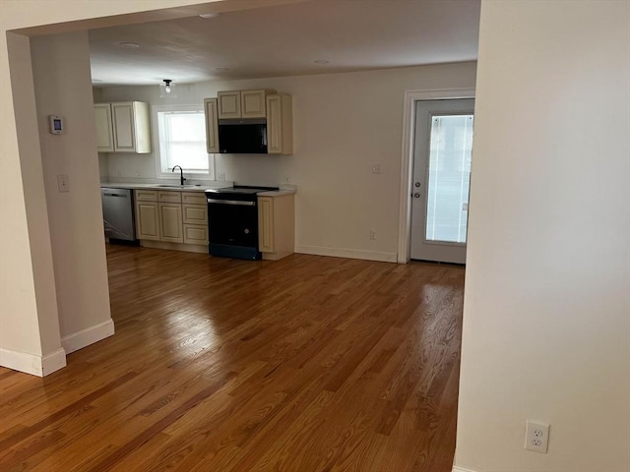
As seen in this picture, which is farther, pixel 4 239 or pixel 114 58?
pixel 114 58

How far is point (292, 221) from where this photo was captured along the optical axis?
6125mm

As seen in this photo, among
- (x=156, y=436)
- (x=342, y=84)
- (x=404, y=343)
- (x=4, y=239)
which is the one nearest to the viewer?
(x=156, y=436)

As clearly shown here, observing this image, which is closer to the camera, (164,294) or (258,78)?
(164,294)

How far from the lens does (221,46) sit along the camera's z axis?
164 inches

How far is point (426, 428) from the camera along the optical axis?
229 cm

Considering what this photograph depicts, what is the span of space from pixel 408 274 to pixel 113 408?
3.45 m

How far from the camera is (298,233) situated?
244 inches

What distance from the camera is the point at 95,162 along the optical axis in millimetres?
3219

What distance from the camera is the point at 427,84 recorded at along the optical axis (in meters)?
5.22

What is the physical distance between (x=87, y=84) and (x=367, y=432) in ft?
9.31

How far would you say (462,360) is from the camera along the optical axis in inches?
69.0

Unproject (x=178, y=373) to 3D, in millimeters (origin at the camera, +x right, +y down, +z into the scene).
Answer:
(-857, 863, 2857)

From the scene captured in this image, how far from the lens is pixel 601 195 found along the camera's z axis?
1483 millimetres

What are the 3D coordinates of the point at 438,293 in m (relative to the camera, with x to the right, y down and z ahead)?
(1.21, 0.56, 4.45)

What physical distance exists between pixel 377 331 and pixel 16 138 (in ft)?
8.82

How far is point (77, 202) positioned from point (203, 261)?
9.29 feet

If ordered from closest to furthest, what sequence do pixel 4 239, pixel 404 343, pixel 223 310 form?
pixel 4 239 < pixel 404 343 < pixel 223 310

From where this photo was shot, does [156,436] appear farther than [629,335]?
Yes

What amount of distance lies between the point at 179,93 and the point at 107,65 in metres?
1.66

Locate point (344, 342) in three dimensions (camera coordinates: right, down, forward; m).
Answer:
(0.21, 0.78, 3.31)

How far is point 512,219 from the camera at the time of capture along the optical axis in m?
1.60

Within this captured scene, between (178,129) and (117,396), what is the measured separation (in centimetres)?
515
